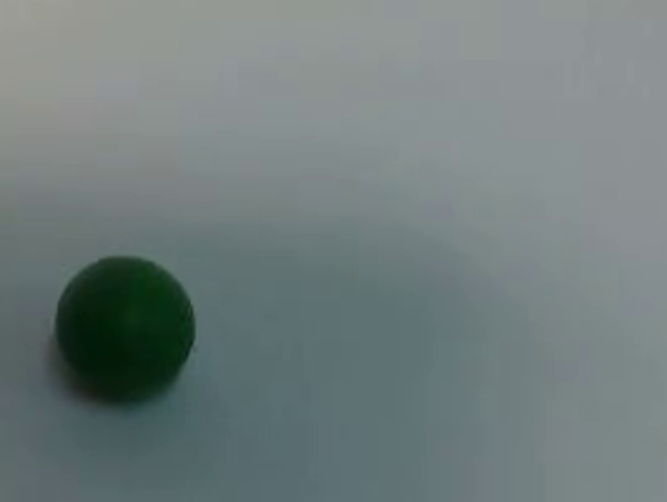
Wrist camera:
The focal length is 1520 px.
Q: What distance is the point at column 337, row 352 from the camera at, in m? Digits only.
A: 0.517
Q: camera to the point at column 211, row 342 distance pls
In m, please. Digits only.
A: 0.512
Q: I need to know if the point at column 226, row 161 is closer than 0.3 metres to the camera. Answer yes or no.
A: no
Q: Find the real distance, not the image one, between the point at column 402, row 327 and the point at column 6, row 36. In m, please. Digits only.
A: 0.207
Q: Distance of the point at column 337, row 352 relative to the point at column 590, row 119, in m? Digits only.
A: 0.165
